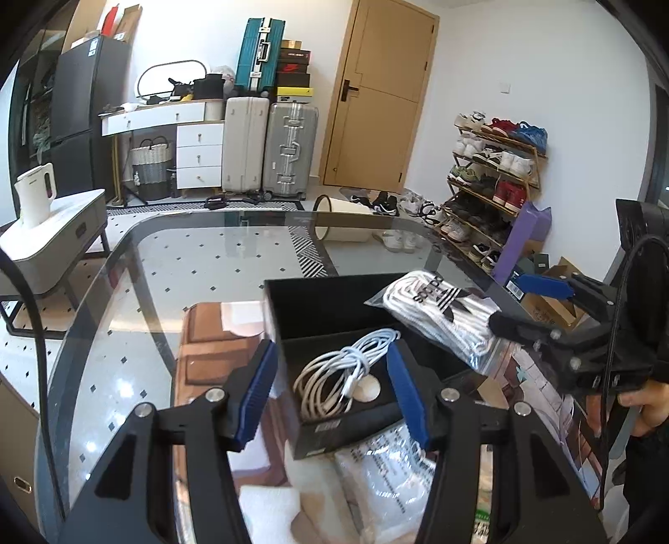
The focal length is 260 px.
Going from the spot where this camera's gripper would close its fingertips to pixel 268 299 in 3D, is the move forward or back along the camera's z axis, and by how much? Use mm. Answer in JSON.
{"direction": "forward", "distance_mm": 44}

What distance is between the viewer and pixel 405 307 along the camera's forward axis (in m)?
0.19

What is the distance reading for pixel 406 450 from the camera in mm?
130

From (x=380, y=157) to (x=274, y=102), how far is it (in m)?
1.24

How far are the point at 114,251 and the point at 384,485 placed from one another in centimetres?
46.6

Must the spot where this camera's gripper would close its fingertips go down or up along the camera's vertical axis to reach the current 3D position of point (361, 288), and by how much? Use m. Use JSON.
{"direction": "up", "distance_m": 0.026}

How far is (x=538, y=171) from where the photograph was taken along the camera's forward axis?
1.06m

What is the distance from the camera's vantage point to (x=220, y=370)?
19.6 cm

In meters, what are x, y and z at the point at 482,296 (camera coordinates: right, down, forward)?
(0.249, 0.029, 0.378)

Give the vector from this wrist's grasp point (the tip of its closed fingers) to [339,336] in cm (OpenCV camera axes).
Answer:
(0.6, 2.2, 11.7)

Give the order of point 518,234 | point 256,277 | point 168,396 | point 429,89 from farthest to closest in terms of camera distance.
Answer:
1. point 429,89
2. point 518,234
3. point 256,277
4. point 168,396

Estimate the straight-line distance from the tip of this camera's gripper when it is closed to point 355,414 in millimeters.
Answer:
38

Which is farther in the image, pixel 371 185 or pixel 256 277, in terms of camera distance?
pixel 371 185

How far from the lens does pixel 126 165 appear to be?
1441mm

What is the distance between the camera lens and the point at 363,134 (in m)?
2.14

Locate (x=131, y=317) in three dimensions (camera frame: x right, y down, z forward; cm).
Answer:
(-22.6, 4.4, 21.9)

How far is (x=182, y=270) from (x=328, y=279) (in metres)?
0.22

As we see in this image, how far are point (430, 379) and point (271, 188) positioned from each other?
6.144 ft

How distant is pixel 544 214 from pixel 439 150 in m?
1.27

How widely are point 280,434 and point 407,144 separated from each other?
107.22 inches

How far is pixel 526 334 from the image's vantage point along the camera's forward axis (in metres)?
0.12

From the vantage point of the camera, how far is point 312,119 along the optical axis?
151.4 centimetres

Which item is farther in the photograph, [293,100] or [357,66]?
[357,66]

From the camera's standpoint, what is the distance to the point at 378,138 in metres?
2.20

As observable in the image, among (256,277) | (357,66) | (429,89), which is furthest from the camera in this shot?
(429,89)

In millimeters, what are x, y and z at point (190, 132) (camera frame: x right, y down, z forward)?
(-969, -989, 1332)
